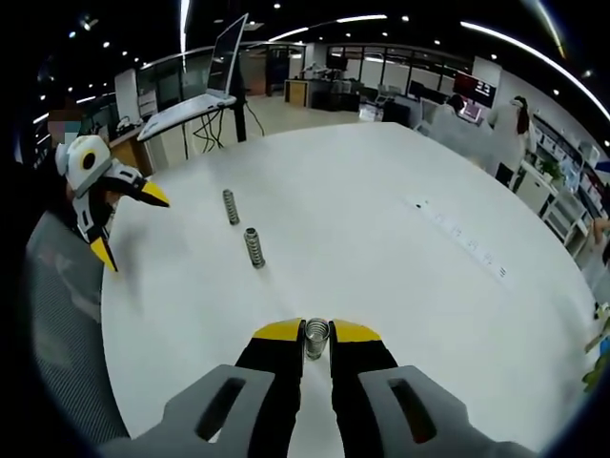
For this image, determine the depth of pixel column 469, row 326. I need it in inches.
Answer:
7 in
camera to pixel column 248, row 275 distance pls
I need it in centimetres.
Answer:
24 cm
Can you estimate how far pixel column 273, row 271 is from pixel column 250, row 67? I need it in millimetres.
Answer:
6642 mm
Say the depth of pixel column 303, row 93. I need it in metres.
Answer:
4.03 m
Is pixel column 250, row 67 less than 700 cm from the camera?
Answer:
Yes
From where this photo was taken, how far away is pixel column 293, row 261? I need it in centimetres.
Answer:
25 cm
